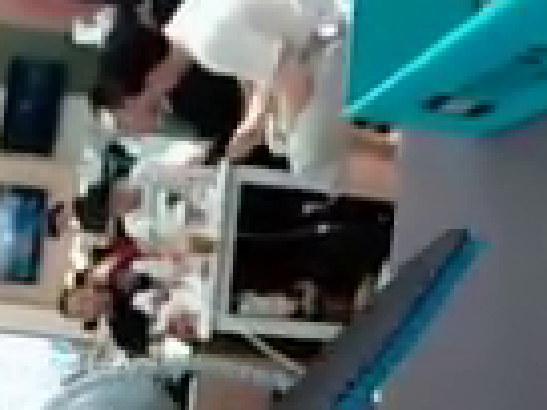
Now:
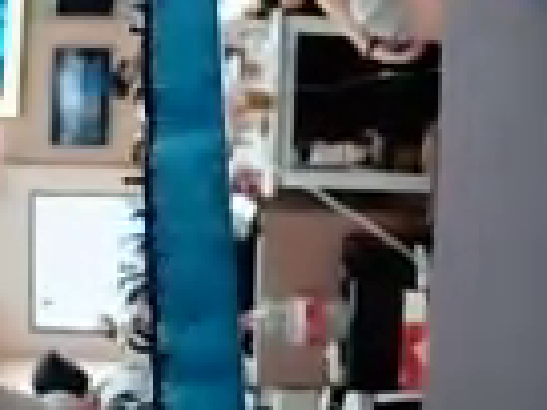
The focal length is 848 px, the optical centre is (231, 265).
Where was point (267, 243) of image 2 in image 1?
[198, 386]
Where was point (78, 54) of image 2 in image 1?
[15, 191]
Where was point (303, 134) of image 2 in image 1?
[239, 282]
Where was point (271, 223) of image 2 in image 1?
[203, 366]
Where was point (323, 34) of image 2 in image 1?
[266, 184]
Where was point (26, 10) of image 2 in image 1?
out of view
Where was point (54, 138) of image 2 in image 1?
out of view
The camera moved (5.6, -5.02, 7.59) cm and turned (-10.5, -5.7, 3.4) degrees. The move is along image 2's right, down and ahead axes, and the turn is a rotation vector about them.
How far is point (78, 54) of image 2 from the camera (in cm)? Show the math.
Same point in image 1: (15, 191)
Lens distortion: too large to triangulate
Depth ≈ 650.4 cm
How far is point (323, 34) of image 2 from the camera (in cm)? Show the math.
Same point in image 1: (266, 184)
Lens distortion: too large to triangulate
Depth ≈ 260.2 cm
